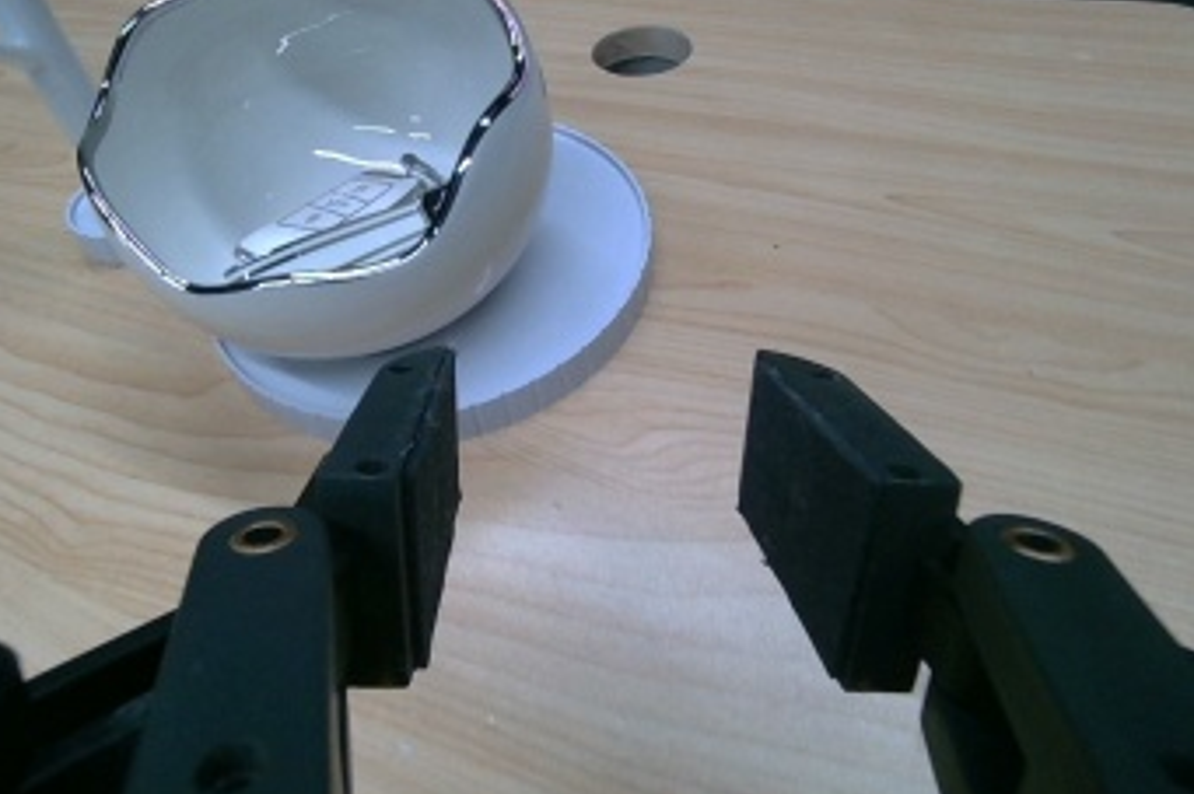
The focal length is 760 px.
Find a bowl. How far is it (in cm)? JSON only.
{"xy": [316, 138], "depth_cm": 27.7}
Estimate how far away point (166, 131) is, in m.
0.248
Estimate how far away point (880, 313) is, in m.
0.257
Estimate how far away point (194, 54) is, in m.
0.243
